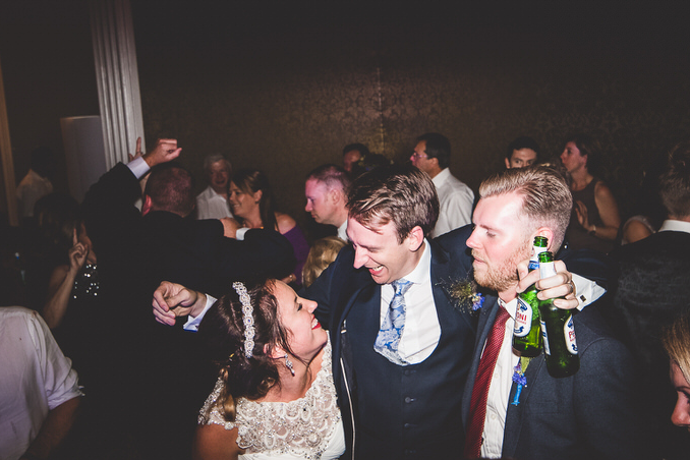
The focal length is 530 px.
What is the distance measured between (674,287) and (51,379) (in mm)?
2624

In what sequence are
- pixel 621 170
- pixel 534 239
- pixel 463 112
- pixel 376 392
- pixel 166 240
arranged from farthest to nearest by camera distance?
pixel 463 112
pixel 621 170
pixel 166 240
pixel 376 392
pixel 534 239

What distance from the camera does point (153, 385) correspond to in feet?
8.67

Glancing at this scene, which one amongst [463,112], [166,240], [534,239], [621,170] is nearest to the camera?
[534,239]

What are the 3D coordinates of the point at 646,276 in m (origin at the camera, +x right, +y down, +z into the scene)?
(1.27, 0.19, 2.21)

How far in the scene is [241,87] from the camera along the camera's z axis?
20.2ft

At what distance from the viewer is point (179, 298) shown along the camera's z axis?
210cm

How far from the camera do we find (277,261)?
2625 mm

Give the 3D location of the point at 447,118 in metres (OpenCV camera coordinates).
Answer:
(1.29, -1.42, 6.50)

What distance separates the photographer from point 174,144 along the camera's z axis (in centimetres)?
327

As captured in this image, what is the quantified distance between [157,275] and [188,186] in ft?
1.65

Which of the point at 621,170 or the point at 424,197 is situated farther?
the point at 621,170

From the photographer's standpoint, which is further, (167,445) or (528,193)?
(167,445)

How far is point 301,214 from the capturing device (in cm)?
664

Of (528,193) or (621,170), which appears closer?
(528,193)

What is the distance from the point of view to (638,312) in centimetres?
226

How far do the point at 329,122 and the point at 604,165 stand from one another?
11.0ft

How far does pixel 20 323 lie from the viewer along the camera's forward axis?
223cm

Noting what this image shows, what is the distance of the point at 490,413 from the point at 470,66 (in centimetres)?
521

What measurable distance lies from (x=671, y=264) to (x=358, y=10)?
5.59 m

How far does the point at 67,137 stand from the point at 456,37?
4847 mm

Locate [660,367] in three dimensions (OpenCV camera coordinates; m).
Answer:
(1.33, 0.57, 2.23)

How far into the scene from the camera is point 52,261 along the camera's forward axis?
11.2 ft
